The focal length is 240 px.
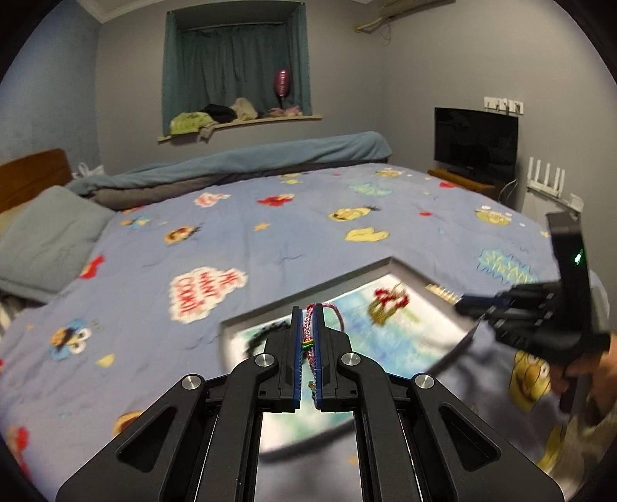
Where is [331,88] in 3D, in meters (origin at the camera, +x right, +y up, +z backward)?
(0.240, 1.740, -2.040)

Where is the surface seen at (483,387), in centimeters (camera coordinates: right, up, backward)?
(20.6, -15.6, -19.0)

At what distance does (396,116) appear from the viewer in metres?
2.009

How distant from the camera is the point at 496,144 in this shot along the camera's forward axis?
3.357ft

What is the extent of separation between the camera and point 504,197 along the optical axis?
110.5 centimetres

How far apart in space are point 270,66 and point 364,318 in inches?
119.99

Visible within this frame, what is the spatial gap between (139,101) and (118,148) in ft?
1.576

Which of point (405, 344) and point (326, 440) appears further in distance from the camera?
point (405, 344)

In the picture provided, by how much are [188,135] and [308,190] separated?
168.6 cm

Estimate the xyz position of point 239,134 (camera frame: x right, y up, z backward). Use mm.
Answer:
(-662, 1154, -1996)

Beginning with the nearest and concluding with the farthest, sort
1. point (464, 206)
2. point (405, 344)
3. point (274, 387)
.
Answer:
point (274, 387) → point (405, 344) → point (464, 206)

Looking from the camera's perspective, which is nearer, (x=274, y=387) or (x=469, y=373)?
(x=274, y=387)

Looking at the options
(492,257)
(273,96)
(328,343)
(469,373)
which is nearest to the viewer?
(328,343)

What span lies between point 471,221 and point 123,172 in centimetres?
259.2

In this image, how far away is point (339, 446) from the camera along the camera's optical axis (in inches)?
6.85

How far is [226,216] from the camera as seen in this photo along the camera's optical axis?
2.360 ft

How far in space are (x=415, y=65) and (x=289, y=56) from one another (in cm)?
140.7

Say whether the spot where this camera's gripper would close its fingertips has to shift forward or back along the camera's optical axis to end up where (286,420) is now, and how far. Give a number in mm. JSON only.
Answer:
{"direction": "forward", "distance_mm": 73}

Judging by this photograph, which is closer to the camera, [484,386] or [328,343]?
[328,343]

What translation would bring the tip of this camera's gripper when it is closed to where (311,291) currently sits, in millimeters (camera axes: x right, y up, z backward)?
(4, -19, -214)

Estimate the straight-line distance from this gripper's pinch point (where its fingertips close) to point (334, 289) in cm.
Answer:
23.4

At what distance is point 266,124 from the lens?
203.9 cm

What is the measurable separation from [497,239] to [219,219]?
795 millimetres

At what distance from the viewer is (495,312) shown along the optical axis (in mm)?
169

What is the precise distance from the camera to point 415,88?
5.379ft

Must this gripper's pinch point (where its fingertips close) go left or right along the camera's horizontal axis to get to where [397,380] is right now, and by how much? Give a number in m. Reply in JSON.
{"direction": "right", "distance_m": 0.031}

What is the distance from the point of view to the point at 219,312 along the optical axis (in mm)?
353
